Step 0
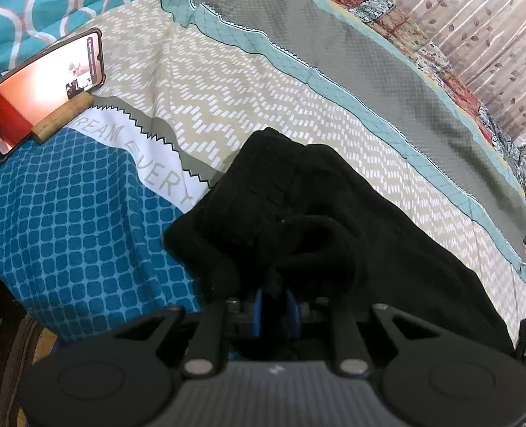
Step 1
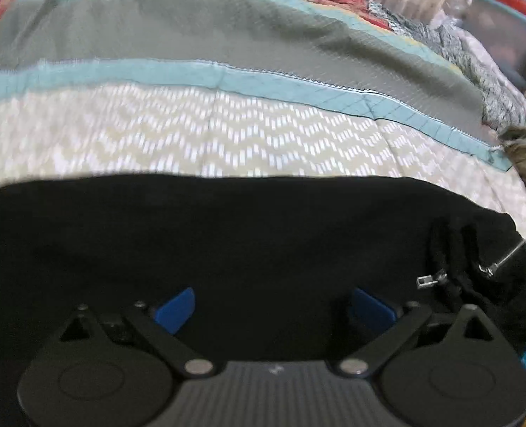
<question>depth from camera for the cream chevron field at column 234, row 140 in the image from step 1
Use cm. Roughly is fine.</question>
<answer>25 cm</answer>
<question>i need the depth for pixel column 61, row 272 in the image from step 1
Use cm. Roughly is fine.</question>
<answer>13 cm</answer>
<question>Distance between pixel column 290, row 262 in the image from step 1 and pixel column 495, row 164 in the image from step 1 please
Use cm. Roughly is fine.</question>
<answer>55 cm</answer>
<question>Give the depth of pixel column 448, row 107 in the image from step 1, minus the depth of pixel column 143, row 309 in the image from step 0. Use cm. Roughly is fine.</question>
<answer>33 cm</answer>
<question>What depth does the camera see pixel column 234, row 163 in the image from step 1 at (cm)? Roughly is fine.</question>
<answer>24 cm</answer>
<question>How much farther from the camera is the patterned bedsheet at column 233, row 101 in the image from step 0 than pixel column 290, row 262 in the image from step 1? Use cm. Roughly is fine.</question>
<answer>14 cm</answer>
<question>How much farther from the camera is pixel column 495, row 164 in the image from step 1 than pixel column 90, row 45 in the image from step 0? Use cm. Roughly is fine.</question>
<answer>20 cm</answer>
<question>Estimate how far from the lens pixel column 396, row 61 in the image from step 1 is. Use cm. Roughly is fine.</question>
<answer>46 cm</answer>
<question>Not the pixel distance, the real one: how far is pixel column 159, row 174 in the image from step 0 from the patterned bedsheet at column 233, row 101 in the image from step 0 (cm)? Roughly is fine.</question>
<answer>15 cm</answer>
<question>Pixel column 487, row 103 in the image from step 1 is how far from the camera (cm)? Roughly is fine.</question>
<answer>51 cm</answer>
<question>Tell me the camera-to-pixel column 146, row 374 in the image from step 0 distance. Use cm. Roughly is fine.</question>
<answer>5 cm</answer>
